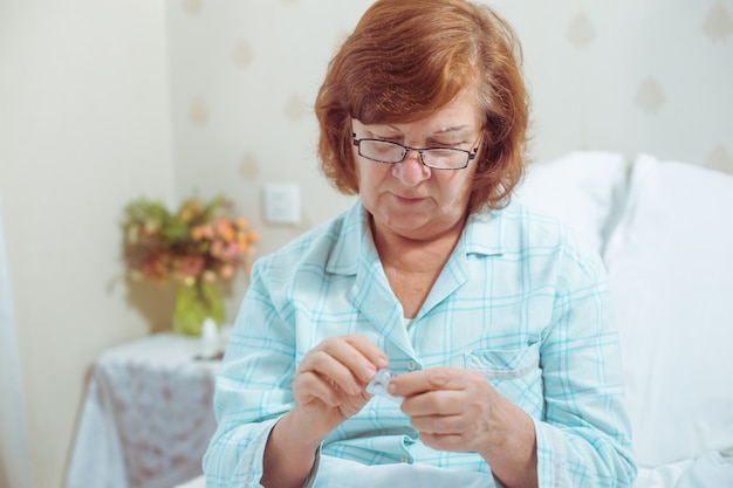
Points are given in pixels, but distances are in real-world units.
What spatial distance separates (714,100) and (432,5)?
0.91 m

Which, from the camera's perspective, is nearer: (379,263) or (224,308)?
(379,263)

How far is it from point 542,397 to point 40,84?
148 centimetres

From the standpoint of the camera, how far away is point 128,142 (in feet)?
7.28

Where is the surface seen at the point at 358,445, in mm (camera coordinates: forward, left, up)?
(1136, 11, -296)

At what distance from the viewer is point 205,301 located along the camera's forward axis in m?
2.28

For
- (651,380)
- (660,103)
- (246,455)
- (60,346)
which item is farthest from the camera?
(60,346)

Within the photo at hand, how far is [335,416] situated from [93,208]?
4.49ft

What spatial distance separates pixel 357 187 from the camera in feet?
4.12

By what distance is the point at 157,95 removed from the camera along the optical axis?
2307mm

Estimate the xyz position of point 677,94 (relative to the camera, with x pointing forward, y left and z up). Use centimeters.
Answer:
(169, -68, 33)

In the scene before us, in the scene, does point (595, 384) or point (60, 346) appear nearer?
point (595, 384)

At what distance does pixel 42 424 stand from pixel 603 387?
1533 millimetres

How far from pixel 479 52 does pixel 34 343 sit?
1442 mm

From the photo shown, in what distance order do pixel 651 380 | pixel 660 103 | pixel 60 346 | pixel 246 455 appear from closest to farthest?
1. pixel 246 455
2. pixel 651 380
3. pixel 660 103
4. pixel 60 346

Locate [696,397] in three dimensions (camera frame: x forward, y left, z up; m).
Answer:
(1.34, -0.57, -0.27)

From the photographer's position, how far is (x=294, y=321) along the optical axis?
1.16 metres

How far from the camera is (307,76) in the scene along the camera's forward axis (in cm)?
212

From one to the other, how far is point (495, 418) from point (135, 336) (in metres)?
1.62

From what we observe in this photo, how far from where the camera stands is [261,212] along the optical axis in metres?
2.27

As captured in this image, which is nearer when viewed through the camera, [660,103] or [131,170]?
[660,103]

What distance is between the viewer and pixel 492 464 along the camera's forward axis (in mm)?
988

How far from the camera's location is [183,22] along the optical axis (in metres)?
2.27
